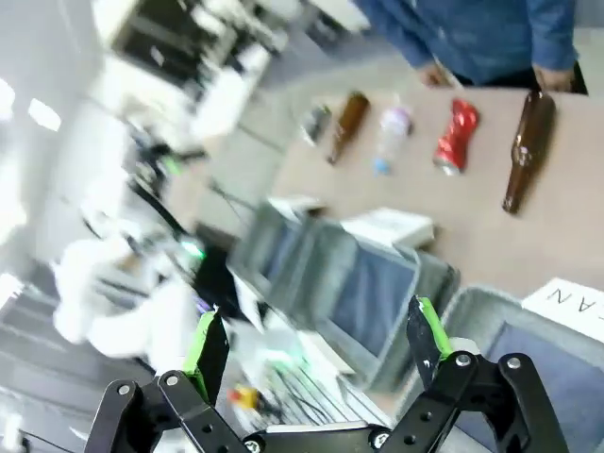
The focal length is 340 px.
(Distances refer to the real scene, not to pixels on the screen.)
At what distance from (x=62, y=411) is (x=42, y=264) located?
319.3cm

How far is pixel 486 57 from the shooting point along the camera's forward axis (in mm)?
569

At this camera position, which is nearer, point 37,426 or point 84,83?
point 37,426

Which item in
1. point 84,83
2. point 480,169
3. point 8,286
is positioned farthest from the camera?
point 84,83

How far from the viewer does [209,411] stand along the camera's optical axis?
0.282ft

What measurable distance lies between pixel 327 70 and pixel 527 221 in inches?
120.86

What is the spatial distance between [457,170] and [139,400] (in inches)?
22.63

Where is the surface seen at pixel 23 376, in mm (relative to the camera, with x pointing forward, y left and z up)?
(2328, 2685, -1361)

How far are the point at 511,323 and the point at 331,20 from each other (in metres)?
3.398

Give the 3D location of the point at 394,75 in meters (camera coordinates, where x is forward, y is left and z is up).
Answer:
(2.229, -0.654, 1.137)

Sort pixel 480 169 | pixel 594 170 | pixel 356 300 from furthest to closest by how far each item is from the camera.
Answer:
pixel 356 300 > pixel 480 169 > pixel 594 170

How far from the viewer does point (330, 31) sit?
3.034m

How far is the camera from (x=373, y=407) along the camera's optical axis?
568mm

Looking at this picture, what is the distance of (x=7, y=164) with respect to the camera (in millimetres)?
2435

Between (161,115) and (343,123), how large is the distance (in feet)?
15.312

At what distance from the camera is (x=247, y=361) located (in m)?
0.956

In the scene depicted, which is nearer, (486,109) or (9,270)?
(486,109)

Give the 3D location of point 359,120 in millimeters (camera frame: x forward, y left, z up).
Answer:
(828, -142, 286)

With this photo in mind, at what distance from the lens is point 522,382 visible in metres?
0.083

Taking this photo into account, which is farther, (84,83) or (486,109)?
(84,83)

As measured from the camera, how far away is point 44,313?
11.404 ft

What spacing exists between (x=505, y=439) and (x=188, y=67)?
5233 millimetres

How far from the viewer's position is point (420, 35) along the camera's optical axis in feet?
2.094
